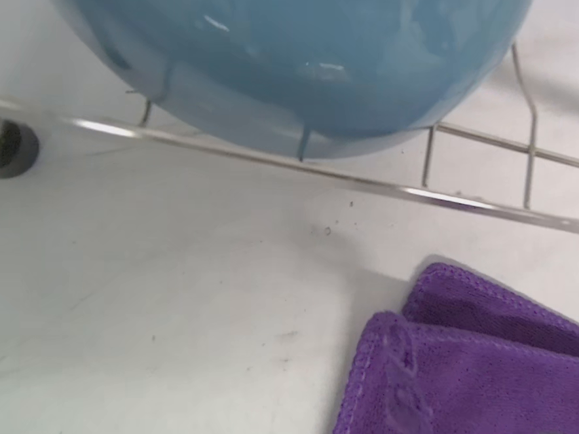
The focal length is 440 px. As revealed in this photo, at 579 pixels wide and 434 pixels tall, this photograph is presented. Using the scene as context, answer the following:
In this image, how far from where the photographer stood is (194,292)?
0.490ft

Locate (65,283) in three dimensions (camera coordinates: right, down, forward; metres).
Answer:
(-0.059, 0.017, 0.144)

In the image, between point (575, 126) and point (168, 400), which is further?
point (575, 126)

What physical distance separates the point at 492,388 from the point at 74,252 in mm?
146

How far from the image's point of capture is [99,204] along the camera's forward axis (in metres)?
0.147

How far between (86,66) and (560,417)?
0.209 m

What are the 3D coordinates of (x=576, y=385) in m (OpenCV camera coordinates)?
(0.121, 0.068, 0.165)

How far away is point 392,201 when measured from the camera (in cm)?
16.0

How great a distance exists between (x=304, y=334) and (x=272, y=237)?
32mm

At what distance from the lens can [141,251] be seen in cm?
14.8

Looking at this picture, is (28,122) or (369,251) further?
(369,251)

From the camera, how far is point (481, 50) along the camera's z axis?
3.50 inches

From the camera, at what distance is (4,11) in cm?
14.6

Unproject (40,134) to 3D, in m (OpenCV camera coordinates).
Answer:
(-0.065, -0.022, 0.145)

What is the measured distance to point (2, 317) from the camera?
14.2cm

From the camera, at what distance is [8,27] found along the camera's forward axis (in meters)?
0.146

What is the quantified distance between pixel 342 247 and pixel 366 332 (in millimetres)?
29

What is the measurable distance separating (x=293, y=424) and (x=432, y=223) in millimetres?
82

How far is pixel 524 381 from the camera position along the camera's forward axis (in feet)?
0.529

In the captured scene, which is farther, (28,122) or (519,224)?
(519,224)

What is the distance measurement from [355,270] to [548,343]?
0.091m
